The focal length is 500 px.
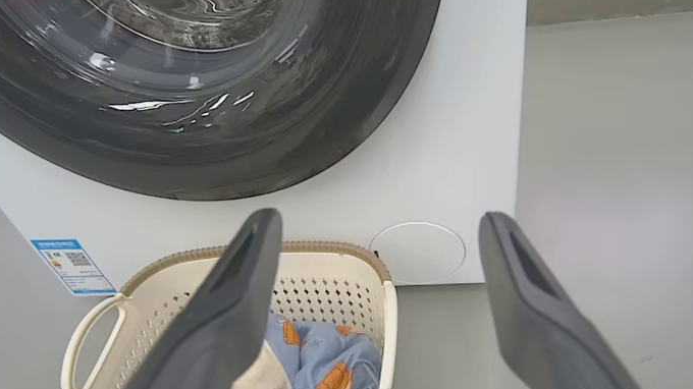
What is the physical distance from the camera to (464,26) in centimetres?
38.9

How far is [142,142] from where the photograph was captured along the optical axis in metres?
0.46

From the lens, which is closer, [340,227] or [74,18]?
[74,18]

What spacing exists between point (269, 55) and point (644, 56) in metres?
0.85

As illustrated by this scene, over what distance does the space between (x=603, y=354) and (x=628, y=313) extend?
0.57 metres

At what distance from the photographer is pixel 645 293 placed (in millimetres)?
573

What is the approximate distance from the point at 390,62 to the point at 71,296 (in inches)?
23.63

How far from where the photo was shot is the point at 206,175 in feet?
1.54

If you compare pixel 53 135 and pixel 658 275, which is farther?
pixel 658 275

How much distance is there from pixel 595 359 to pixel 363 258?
443 millimetres

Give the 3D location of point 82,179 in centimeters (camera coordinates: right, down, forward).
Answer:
(-27.5, -1.6, 54.3)

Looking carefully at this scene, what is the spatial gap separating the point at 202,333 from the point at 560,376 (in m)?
0.05

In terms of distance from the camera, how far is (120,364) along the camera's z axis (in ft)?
1.70

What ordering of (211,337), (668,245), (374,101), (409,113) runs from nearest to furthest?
1. (211,337)
2. (374,101)
3. (409,113)
4. (668,245)

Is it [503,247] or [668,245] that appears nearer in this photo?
[503,247]

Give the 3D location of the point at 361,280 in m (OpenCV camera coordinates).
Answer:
(0.017, 0.087, 0.528)

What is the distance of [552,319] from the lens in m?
0.08

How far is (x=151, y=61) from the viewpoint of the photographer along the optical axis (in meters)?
0.47

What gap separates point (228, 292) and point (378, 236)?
0.48m

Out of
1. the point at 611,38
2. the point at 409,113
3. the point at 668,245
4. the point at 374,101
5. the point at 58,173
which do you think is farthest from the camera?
the point at 611,38

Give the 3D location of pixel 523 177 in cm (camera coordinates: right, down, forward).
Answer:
(26.5, -2.4, 75.4)

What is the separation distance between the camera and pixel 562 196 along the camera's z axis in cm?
70.9

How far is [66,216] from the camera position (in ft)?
1.92
